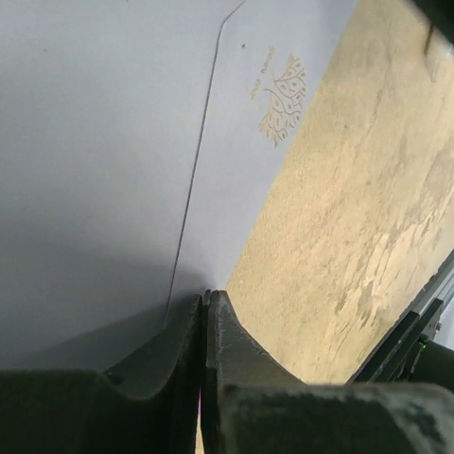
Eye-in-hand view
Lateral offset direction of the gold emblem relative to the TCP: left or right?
Right
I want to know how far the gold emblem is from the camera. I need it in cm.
~15.5 cm
